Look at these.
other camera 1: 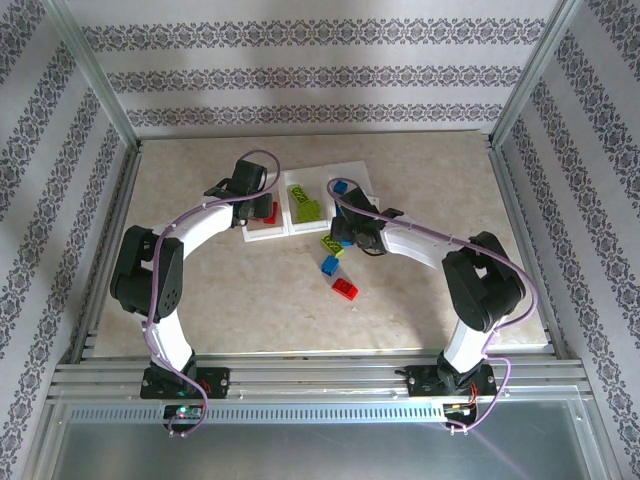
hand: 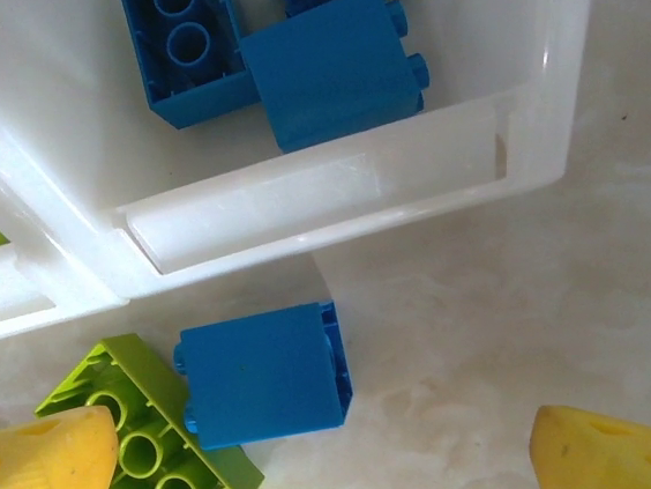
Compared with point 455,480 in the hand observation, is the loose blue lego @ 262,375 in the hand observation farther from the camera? no
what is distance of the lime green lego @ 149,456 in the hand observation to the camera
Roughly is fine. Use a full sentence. The distance between the lens and the lime green lego @ 149,456 in the hand observation is 0.13 m.
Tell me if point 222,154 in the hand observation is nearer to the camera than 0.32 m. yes
